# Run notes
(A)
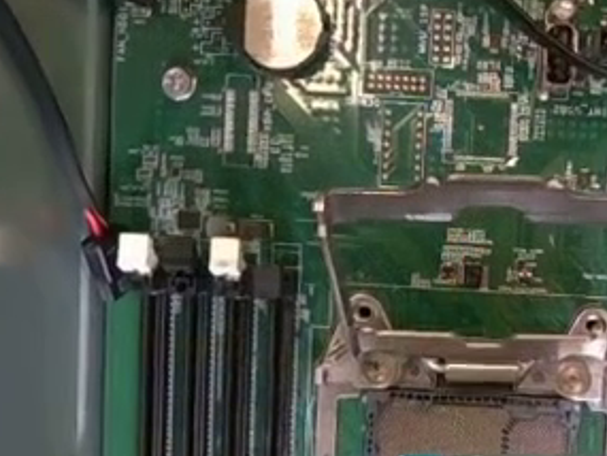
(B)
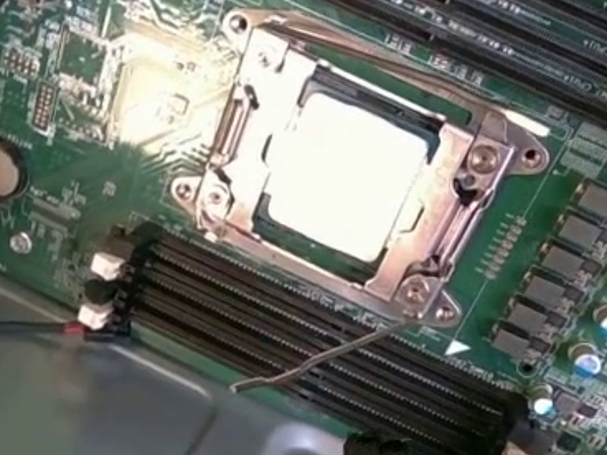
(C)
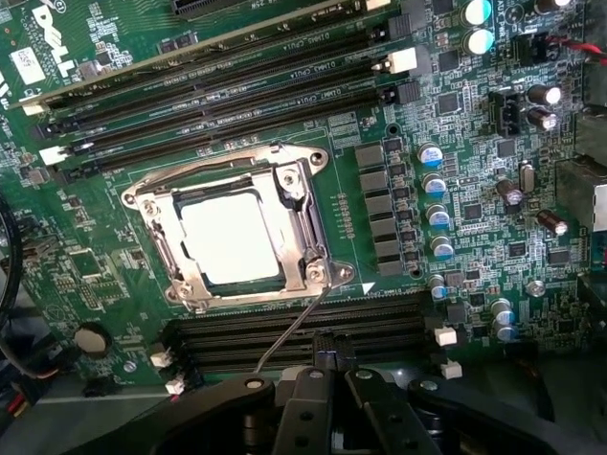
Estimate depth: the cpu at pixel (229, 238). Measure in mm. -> 172 mm
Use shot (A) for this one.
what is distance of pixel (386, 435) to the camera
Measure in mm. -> 198 mm
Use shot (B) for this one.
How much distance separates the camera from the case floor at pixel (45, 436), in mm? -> 189 mm
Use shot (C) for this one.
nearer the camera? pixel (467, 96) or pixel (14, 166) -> pixel (467, 96)
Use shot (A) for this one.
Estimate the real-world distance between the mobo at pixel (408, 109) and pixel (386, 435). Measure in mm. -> 78 mm
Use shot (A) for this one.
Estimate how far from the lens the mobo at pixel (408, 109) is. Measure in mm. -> 202 mm
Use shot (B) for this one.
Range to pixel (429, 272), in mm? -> 200 mm
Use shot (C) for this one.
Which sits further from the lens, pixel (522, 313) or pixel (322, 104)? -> pixel (522, 313)
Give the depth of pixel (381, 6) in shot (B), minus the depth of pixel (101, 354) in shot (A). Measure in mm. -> -29 mm
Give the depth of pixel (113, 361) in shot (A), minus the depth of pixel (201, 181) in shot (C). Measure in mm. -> 44 mm
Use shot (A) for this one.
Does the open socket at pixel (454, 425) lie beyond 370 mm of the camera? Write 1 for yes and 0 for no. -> 0
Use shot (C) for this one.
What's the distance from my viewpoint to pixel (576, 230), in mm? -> 153 mm
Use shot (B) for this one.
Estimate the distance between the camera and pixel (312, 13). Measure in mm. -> 189 mm
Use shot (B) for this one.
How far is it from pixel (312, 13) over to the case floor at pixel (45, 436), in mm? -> 145 mm
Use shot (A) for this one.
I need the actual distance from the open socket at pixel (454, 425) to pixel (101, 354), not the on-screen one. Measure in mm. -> 87 mm
